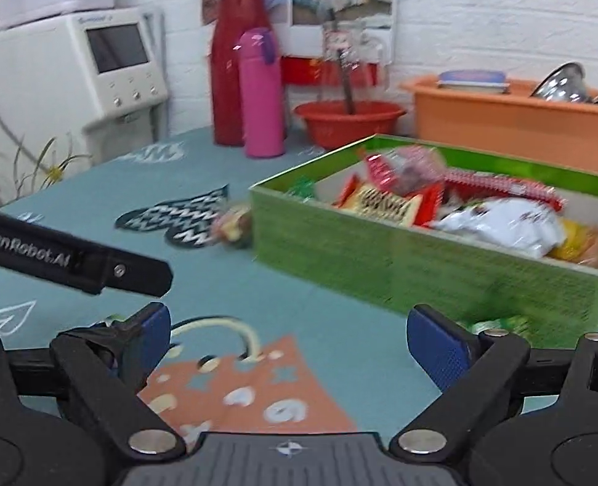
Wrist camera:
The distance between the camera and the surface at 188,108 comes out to 947 mm.
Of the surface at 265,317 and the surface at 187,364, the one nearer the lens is the surface at 187,364.
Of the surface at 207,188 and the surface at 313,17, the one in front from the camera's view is the surface at 207,188.
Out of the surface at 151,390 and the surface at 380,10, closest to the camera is the surface at 151,390.
